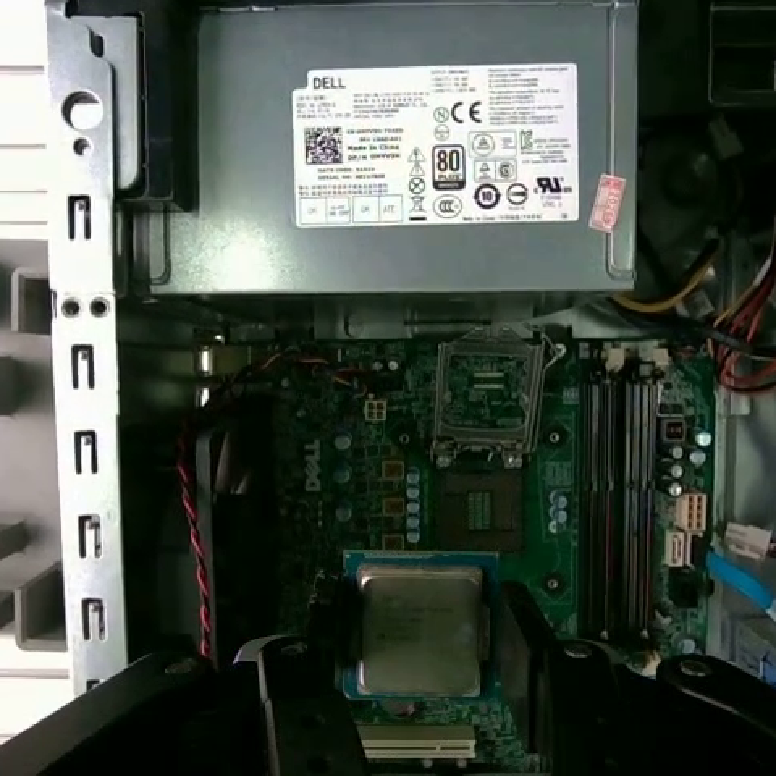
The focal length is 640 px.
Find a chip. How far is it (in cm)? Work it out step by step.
Pixel: (479, 501)
Edge pixels: (437, 511), (522, 511)
Apparent size = 522 - 437 = 85 px
Real size: about 4.3 cm
Depth = focal length * real size / apparent size = 640 * 4.3 / 85 = 32.4 cm
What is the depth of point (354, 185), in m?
0.175
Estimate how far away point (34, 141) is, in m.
0.331
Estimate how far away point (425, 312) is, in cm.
26.2
